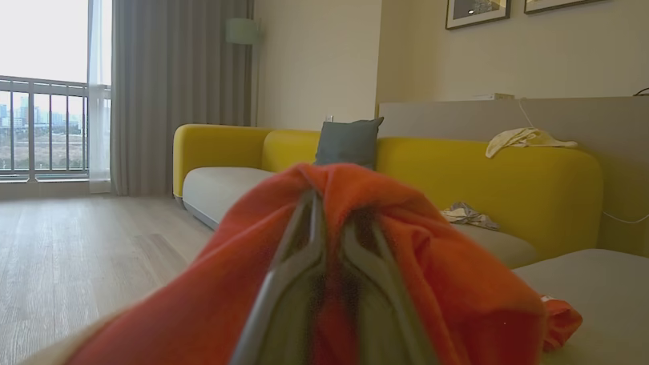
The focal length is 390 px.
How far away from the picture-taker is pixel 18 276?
5.514 feet

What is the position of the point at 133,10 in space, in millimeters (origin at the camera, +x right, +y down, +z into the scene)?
(-1580, -1428, 3199)

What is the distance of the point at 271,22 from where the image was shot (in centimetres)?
356.3

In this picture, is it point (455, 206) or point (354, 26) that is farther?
point (354, 26)

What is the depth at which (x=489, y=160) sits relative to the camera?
4.938 feet

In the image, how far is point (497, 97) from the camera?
1.848 metres

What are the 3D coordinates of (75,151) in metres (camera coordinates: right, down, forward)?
(-2.055, -0.259, 3.309)

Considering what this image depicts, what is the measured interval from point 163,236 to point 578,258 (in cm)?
204.5

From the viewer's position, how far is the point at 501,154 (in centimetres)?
148.1

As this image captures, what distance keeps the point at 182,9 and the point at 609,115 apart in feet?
10.940

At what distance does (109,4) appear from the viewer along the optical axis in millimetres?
3151

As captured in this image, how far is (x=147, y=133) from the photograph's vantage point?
135.20 inches

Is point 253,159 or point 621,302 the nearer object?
point 621,302

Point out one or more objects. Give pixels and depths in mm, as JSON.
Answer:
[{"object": "yellow sofa", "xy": [476, 172], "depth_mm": 1541}]

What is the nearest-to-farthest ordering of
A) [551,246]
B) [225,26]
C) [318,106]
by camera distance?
[551,246] < [318,106] < [225,26]

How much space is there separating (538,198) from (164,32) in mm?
3235

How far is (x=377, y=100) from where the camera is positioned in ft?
8.170

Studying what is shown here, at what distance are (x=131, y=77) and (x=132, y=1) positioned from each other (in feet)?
2.040
